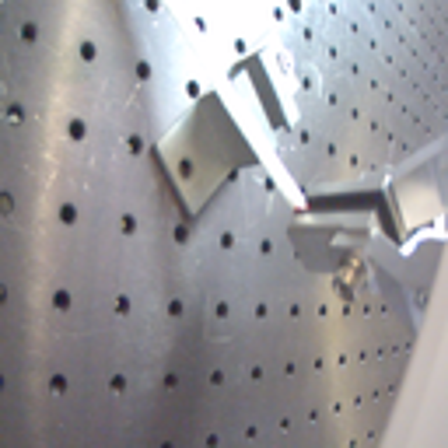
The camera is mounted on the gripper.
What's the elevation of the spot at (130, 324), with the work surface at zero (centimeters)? It's 0.0 cm up.
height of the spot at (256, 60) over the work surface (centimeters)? It's 2.4 cm up.
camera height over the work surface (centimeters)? The camera is at 13.6 cm.
